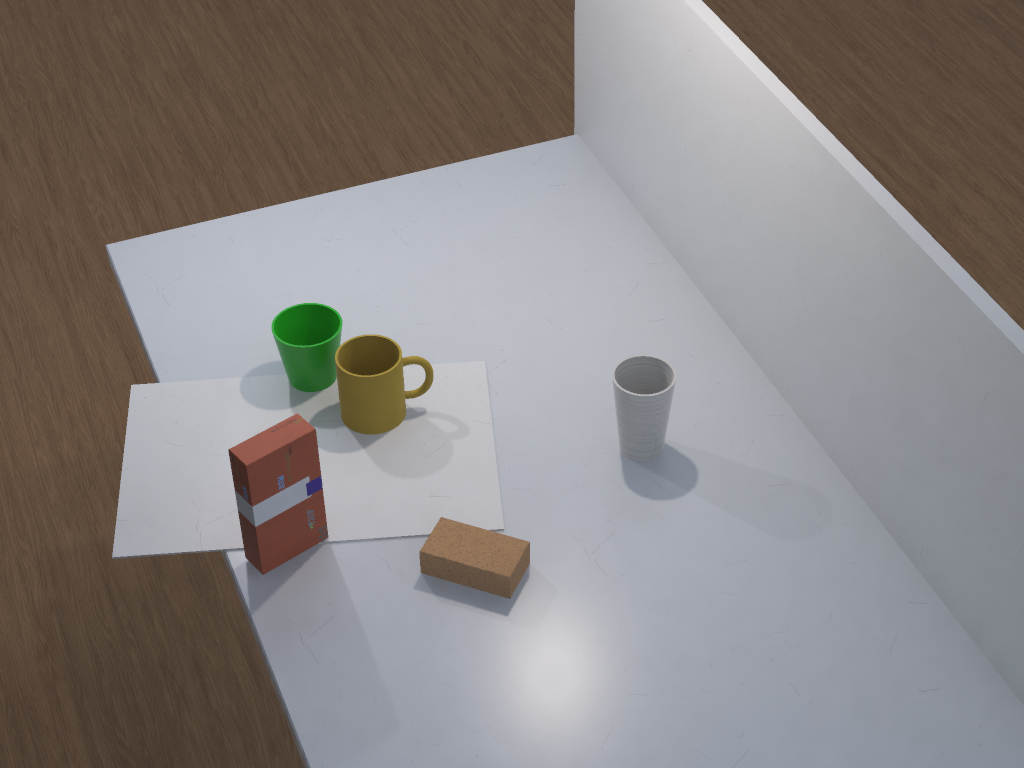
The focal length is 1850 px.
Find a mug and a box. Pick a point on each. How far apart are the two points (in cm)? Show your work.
Mug: pixel (375, 383), depth ~ 219.7 cm
Box: pixel (279, 493), depth ~ 202.1 cm
Gap in the image plane ~ 15.1 cm
Depth gap = 219.7 - 202.1 = 17.6 cm
Straight-line distance = sqrt(gap in the image plane**2 + depth gap**2) = sqrt(15.1**2 + 17.6**2) = 23.2 cm
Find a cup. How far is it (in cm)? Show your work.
Position in the image: (643, 405)
Opposite edges: (644, 355), (644, 461)
Size in the image = 461 - 355 = 106 px
Actual size ~ 12.6 cm
Depth = focal length * actual size / size in the image = 1850 * 12.6 / 106 = 219.9 cm
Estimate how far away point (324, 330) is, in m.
2.33
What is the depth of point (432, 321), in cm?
241.8
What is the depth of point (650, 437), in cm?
217.6
